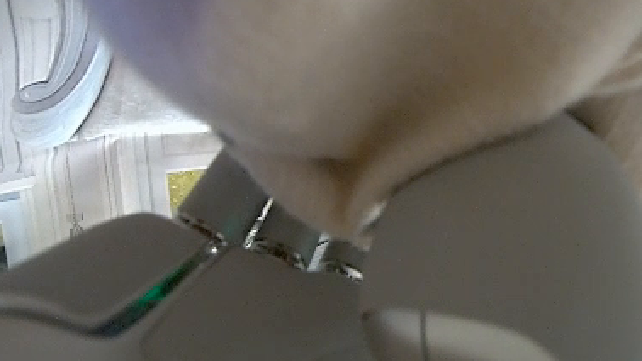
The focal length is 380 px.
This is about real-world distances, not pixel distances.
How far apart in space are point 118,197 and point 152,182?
47mm

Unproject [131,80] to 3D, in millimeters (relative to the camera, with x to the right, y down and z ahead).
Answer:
(-238, -121, 546)

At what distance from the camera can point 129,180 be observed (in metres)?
0.628

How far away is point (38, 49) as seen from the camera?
436 mm

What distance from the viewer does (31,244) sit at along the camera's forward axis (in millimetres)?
590

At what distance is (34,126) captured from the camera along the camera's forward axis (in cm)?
50.8

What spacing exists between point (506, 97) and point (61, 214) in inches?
26.23

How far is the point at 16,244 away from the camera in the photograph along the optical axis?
58.3cm

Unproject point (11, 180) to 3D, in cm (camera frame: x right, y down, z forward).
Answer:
(-37.2, 0.0, 54.6)

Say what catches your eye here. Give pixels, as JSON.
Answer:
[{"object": "scarf", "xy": [534, 19]}]

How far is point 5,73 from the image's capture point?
43.2 centimetres

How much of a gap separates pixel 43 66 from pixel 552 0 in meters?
0.524

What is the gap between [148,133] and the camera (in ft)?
2.046

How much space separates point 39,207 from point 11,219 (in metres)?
0.031

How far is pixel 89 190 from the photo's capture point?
607 millimetres
